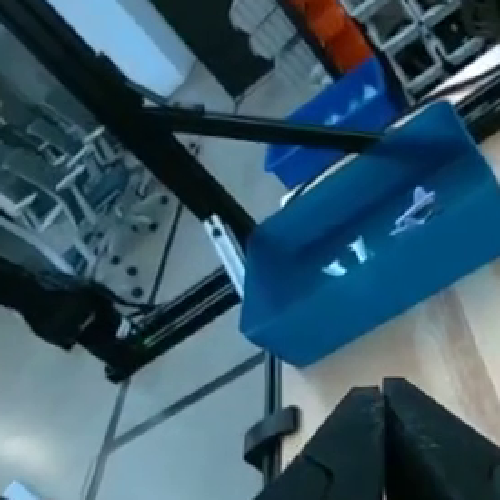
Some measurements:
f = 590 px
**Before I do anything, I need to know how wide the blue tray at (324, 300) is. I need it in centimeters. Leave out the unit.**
26.9

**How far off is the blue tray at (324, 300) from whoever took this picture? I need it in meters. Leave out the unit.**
0.497

